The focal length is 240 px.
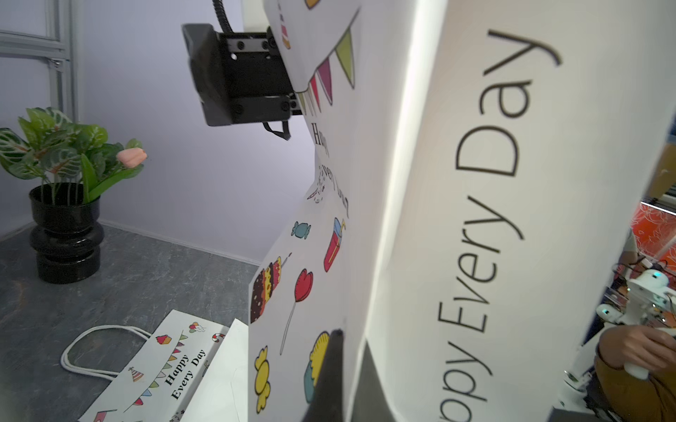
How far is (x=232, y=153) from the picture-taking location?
0.655m

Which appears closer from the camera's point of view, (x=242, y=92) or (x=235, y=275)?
(x=242, y=92)

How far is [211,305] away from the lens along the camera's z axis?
586 mm

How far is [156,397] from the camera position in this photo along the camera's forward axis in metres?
0.405

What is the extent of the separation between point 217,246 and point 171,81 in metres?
0.436

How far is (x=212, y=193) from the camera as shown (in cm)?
68.4

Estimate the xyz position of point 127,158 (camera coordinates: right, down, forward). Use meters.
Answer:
(-0.423, -0.093, 0.469)

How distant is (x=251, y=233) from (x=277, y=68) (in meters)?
0.619

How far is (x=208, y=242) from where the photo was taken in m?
0.731

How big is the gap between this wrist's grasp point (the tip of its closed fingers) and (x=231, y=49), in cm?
20.3

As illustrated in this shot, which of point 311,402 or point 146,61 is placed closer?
point 311,402

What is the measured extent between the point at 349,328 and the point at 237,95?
0.598 ft

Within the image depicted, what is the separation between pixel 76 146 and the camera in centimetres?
45.0

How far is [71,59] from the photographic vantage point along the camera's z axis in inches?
21.46

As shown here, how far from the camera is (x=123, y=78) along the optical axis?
1.883 ft

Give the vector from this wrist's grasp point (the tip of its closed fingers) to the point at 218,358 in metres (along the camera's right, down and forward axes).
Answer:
(-0.246, 0.233, 0.381)

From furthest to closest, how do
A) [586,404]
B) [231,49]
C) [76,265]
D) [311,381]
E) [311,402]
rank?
[586,404], [76,265], [231,49], [311,381], [311,402]

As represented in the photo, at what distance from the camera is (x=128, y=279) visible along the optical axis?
557 mm

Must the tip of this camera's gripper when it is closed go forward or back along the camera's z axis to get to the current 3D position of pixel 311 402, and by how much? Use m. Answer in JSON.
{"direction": "back", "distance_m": 0.032}

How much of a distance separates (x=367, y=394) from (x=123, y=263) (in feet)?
2.492

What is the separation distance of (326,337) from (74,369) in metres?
0.552

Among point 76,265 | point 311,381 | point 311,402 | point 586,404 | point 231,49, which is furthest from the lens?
point 586,404

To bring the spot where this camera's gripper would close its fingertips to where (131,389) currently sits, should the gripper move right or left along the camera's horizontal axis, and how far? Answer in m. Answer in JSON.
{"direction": "left", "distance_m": 0.355}

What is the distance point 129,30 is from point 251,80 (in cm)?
61.4

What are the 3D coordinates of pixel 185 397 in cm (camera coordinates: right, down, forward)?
(-27.6, 31.4, 41.9)

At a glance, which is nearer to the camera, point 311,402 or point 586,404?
point 311,402

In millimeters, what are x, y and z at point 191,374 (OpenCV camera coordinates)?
(-283, 296, 449)
